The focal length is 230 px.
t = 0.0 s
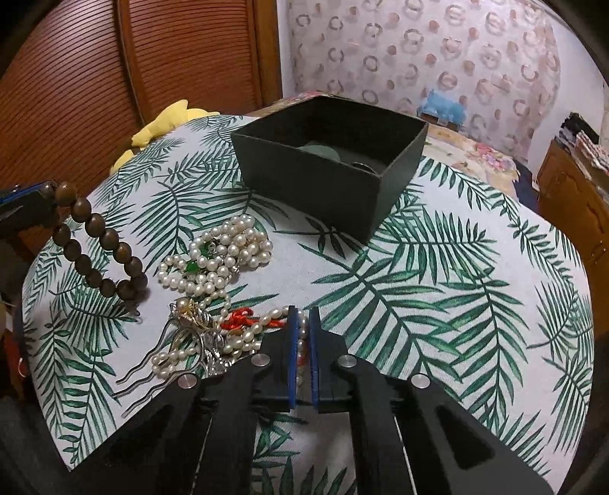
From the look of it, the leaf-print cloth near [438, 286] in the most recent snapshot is 13.7 centimeters from the camera.
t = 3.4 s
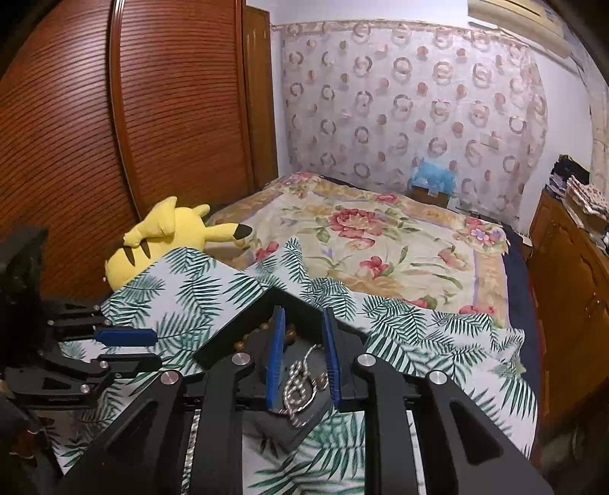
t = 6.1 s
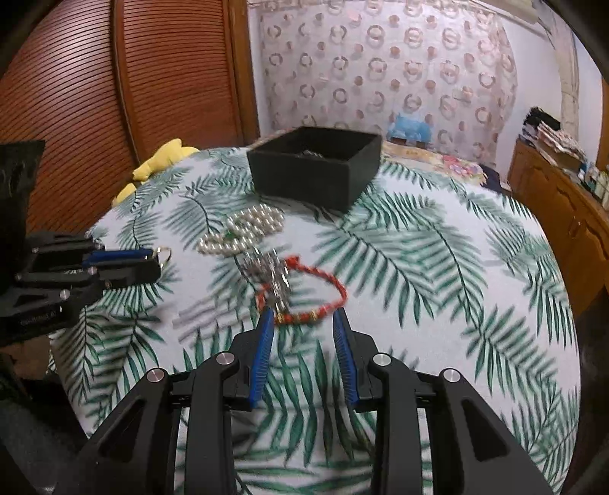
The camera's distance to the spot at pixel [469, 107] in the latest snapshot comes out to 125.7 centimeters.
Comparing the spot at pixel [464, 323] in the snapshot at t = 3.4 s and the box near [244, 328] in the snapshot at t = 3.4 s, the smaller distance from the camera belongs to the box near [244, 328] in the snapshot at t = 3.4 s.
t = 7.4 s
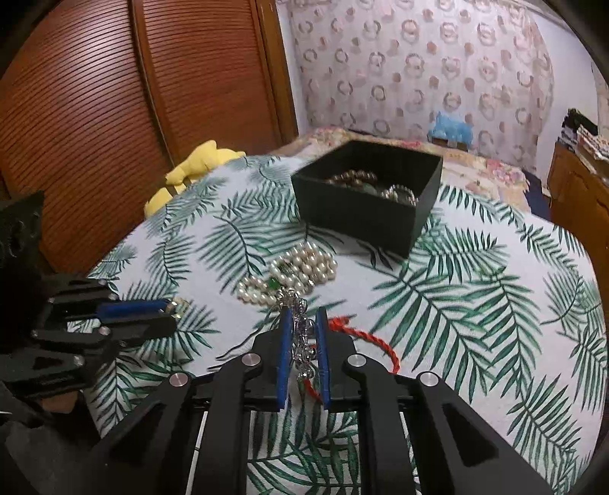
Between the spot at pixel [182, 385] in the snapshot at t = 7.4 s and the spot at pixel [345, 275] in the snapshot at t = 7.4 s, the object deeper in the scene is the spot at pixel [345, 275] in the snapshot at t = 7.4 s.
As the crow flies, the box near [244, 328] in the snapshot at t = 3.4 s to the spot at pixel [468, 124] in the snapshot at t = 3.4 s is 196.7 centimeters.
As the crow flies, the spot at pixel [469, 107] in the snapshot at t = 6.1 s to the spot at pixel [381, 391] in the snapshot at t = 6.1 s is 219.0 centimeters.
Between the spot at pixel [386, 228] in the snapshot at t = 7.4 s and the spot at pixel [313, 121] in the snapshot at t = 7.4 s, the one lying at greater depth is the spot at pixel [313, 121] in the snapshot at t = 7.4 s.
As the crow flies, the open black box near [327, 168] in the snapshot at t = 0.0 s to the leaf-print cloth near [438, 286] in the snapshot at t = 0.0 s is 10.4 centimeters.
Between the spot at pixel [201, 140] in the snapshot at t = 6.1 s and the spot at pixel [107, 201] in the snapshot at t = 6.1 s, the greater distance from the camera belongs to the spot at pixel [201, 140] in the snapshot at t = 6.1 s.
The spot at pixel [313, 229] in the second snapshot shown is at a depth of 101.6 centimeters.
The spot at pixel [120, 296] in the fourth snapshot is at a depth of 22.8 centimeters.
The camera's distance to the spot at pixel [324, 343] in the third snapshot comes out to 14.3 centimeters.
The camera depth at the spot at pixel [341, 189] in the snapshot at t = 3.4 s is 133.4 centimeters.
